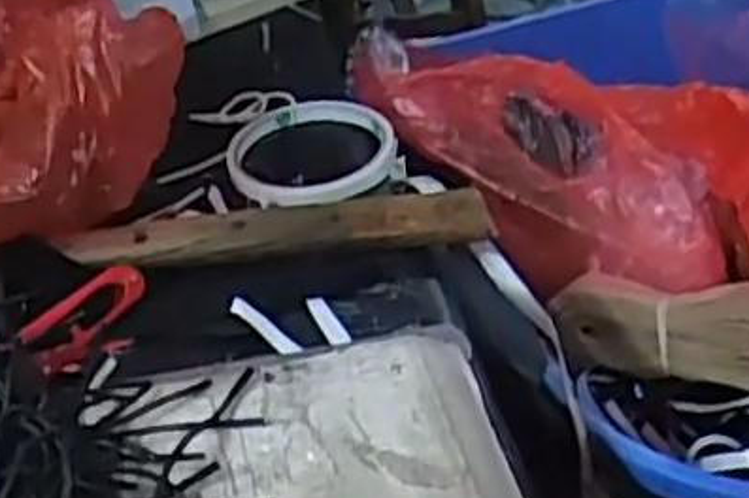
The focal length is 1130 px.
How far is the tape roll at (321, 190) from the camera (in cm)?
58.1
